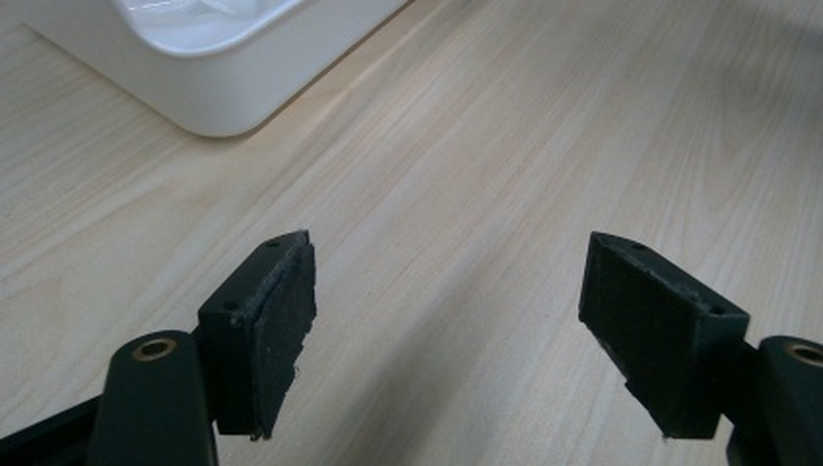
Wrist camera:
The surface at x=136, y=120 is 0 inches above the work surface.
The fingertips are 2 inches off the work surface.
